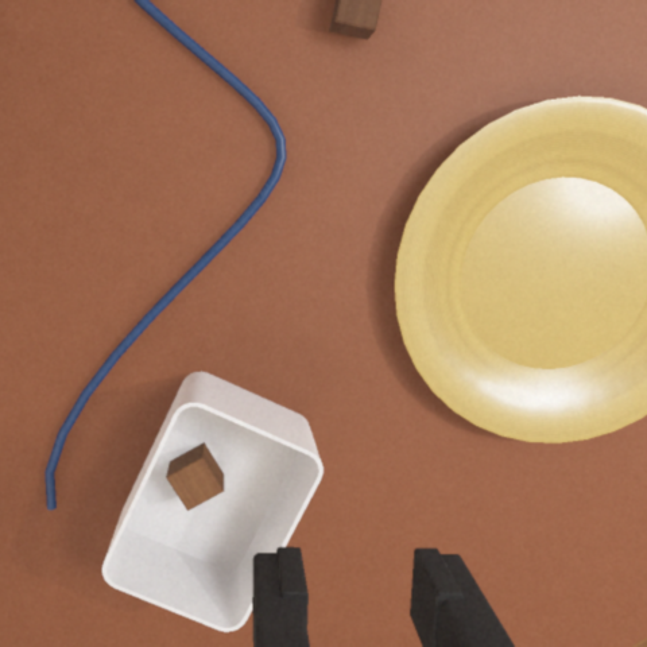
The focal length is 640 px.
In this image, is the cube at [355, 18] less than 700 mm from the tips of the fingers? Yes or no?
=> Yes
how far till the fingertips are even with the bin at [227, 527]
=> 26.0 cm
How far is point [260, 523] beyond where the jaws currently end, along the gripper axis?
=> 26.0 cm
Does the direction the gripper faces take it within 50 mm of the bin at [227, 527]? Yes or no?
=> No
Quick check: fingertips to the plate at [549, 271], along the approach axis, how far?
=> 26.2 cm
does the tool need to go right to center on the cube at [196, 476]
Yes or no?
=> No
